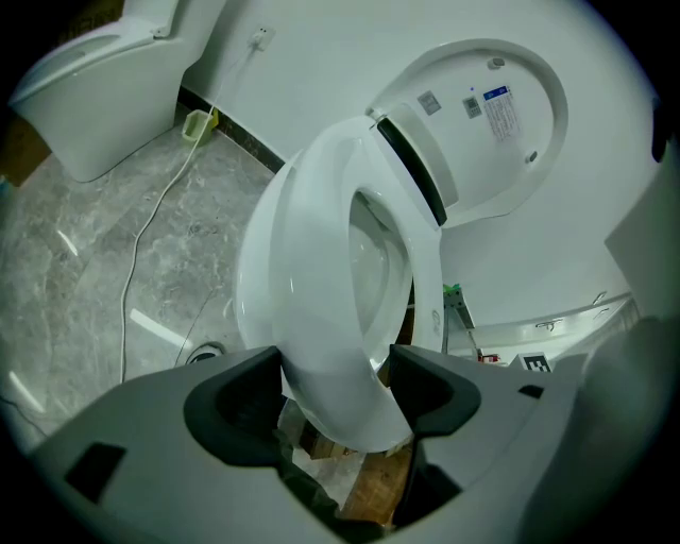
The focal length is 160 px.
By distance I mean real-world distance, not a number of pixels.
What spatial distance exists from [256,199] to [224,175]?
0.558ft

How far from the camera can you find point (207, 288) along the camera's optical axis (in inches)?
17.27

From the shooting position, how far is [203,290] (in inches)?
16.85

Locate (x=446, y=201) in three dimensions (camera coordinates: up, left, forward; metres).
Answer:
(0.205, -0.323, 0.408)

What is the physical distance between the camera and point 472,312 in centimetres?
117.9

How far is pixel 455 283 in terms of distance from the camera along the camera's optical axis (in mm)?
938

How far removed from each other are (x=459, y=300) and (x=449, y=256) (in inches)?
14.57

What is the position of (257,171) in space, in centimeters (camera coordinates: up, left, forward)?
(45.1, 37.3, 62.4)

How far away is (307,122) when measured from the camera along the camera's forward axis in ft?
1.509

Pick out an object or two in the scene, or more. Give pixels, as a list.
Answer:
- seat [319,319]
- lid [498,129]

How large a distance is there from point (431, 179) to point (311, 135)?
468mm

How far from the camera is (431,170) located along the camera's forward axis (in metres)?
0.361

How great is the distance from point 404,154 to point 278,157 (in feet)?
1.869

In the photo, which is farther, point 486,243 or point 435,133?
point 486,243

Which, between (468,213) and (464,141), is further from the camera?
(468,213)

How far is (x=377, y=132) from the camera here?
262mm

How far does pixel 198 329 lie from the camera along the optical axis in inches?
15.43

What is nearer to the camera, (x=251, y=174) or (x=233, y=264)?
(x=233, y=264)
